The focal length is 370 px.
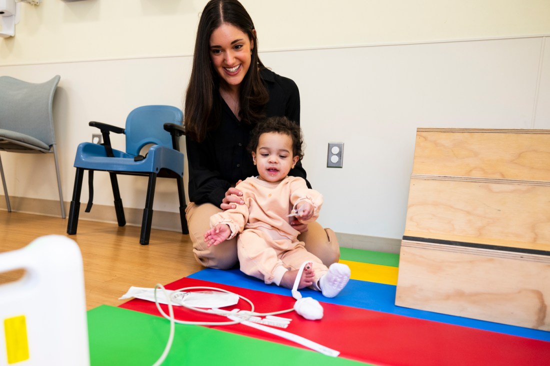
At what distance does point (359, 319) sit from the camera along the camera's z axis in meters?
0.95

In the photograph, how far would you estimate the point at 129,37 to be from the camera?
2.26 meters

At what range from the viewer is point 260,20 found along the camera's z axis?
1.95 m

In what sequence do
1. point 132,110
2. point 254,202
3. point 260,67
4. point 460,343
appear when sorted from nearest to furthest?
1. point 460,343
2. point 254,202
3. point 260,67
4. point 132,110

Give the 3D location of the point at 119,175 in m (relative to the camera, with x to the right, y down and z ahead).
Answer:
(-0.98, -0.05, 2.33)

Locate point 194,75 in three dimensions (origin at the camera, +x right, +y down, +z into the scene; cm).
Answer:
(-31, -41, 140)

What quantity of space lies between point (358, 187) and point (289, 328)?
108 cm

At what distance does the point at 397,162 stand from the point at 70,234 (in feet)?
5.51

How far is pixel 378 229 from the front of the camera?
5.90 feet

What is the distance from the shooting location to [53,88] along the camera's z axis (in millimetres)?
2291

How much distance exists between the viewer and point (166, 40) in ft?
7.08

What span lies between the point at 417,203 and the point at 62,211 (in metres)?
2.22

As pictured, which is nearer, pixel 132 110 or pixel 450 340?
pixel 450 340

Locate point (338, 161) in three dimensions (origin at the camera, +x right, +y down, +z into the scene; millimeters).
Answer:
(318, -109, 1848)

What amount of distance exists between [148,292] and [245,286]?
0.30m

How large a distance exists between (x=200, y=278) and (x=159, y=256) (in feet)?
1.24

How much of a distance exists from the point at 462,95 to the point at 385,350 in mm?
1287

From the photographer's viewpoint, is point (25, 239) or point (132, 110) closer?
point (25, 239)

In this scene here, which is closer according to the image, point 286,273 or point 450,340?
point 450,340

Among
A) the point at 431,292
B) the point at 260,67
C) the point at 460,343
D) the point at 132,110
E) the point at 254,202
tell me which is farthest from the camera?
the point at 132,110

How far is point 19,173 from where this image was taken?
8.54ft

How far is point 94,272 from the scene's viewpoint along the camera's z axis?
1.29 meters

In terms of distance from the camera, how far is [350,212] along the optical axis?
6.06 ft
